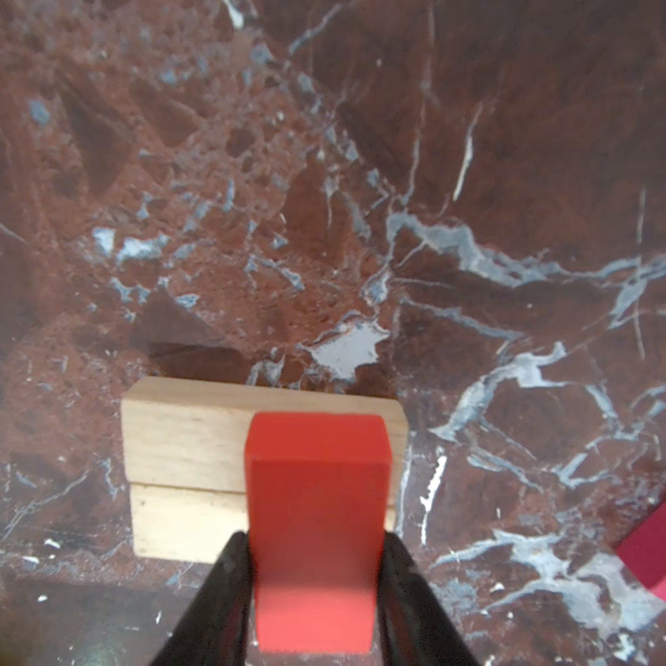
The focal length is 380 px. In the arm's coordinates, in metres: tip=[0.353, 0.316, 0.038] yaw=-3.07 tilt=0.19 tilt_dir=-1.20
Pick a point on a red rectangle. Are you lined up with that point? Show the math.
Red rectangle: at (315, 461)
Spot straight below the gripper: (304, 550)
Gap right in the image ≈ 0.003 m
Gap up in the image ≈ 0.031 m
Image right, in the arm's axes = (cos(yaw), sin(yaw)) = (cos(-3.07), sin(-3.07)) = (-0.997, -0.072)
Image up, in the arm's axes = (-sin(yaw), cos(yaw)) = (0.072, -0.997)
Move = gap right × image right + gap up × image up = 0.003 × (-0.997, -0.072) + 0.031 × (0.072, -0.997) = (-0.001, -0.031) m
Goal = tip + move = (0.353, 0.316) + (-0.001, -0.031) = (0.352, 0.285) m
Distance to move = √((-0.001)² + (-0.031)²) = 0.031 m
Lined up (within 0.02 m)? 0.031 ≥ 0.02, so no
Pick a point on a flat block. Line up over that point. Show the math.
Flat block: at (315, 519)
Spot straight below the gripper: (304, 550)
Gap right in the image ≈ 0.003 m
Gap up in the image ≈ 0.016 m
Image right, in the arm's axes = (cos(yaw), sin(yaw)) = (cos(-3.07), sin(-3.07)) = (-0.997, -0.072)
Image up, in the arm's axes = (-sin(yaw), cos(yaw)) = (0.072, -0.997)
Move = gap right × image right + gap up × image up = 0.003 × (-0.997, -0.072) + 0.016 × (0.072, -0.997) = (-0.002, -0.016) m
Goal = tip + move = (0.353, 0.316) + (-0.002, -0.016) = (0.351, 0.300) m
Distance to move = √((-0.002)² + (-0.016)²) = 0.016 m
Already lined up (within 0.02 m)? 0.016 < 0.02, so yes
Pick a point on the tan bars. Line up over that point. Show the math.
Tan bars: at (187, 455)
Spot straight below the gripper: (304, 550)
Gap right in the image ≈ -0.032 m
Gap up in the image ≈ 0.017 m
Image right, in the arm's axes = (cos(yaw), sin(yaw)) = (cos(-3.07), sin(-3.07)) = (-0.997, -0.072)
Image up, in the arm's axes = (-sin(yaw), cos(yaw)) = (0.072, -0.997)
Move = gap right × image right + gap up × image up = -0.032 × (-0.997, -0.072) + 0.017 × (0.072, -0.997) = (0.033, -0.015) m
Goal = tip + move = (0.353, 0.316) + (0.033, -0.015) = (0.386, 0.301) m
Distance to move = √(0.033² + (-0.015)²) = 0.036 m
Already lined up (within 0.02 m)? 0.036 ≥ 0.02, so no
